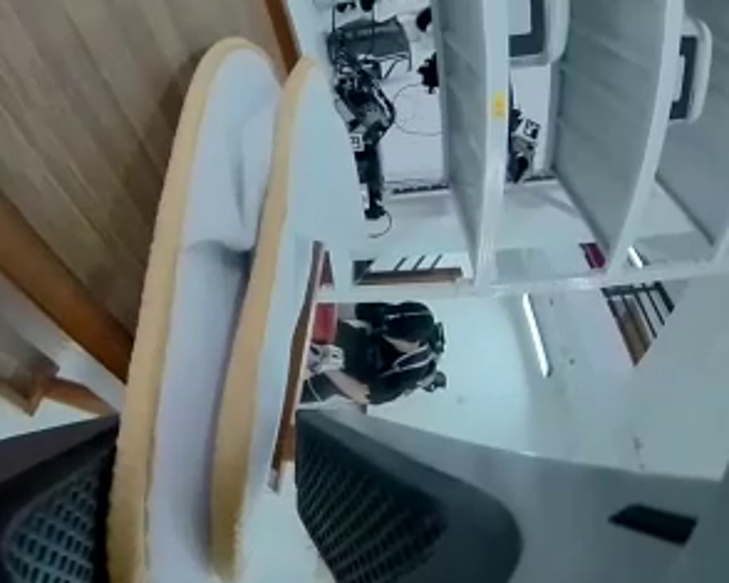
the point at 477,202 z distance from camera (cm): 106
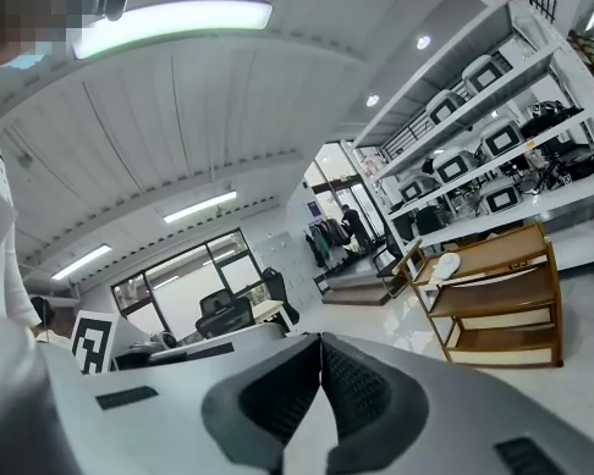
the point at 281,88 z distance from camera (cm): 186
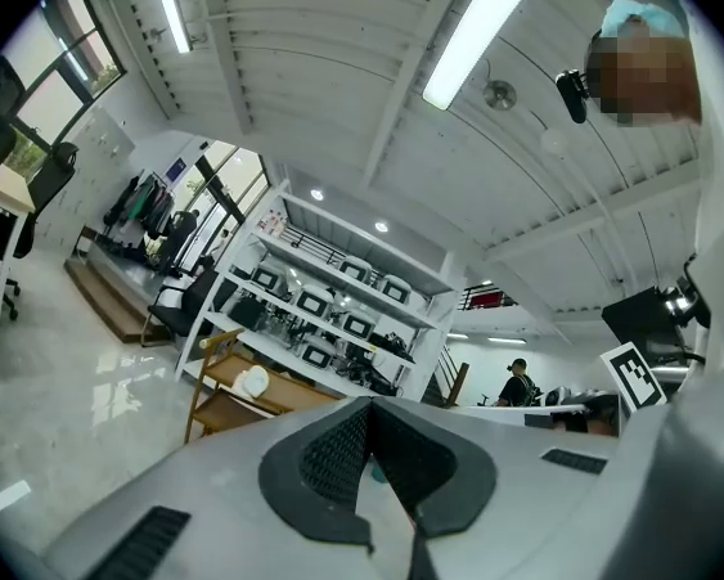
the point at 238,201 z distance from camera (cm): 573
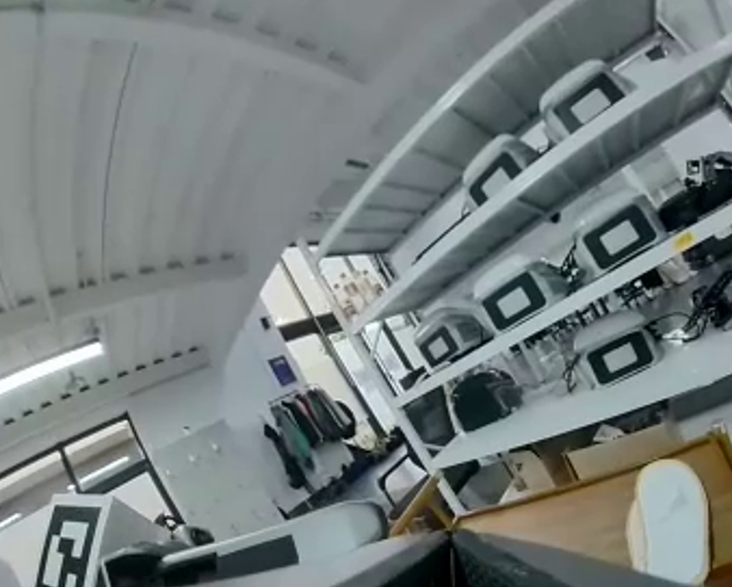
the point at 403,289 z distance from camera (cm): 139
